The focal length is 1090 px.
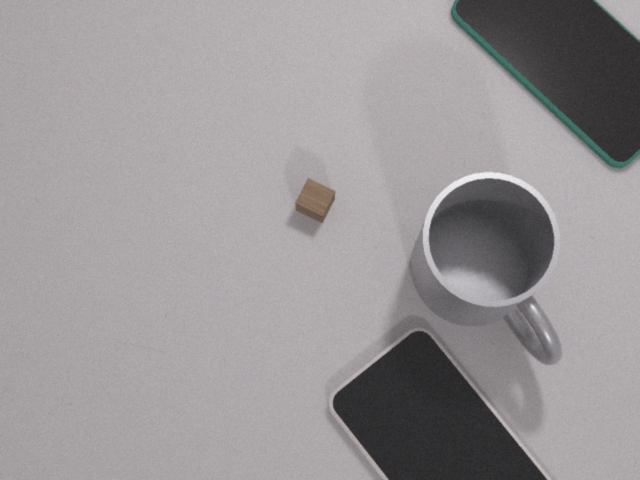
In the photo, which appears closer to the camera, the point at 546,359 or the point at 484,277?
the point at 546,359

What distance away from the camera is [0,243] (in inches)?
25.32

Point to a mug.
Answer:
(490,258)

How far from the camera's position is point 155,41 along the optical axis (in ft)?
2.197

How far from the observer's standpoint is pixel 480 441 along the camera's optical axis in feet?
2.004

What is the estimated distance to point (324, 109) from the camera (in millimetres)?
660

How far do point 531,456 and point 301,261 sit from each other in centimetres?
17.2

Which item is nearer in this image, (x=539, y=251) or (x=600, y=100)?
(x=539, y=251)

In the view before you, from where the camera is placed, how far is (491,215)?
0.642 m

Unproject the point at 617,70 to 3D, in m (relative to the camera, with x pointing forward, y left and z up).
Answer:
(0.657, -0.180, 0.103)

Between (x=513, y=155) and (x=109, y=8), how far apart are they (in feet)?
0.870

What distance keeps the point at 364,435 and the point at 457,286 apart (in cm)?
10.2

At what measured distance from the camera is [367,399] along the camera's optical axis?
2.020ft

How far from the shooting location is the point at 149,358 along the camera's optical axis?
62.9 cm

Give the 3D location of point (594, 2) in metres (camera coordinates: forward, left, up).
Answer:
(0.666, -0.168, 0.146)

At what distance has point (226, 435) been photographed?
620mm

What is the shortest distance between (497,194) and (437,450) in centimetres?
14.7

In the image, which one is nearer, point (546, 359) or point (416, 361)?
point (546, 359)
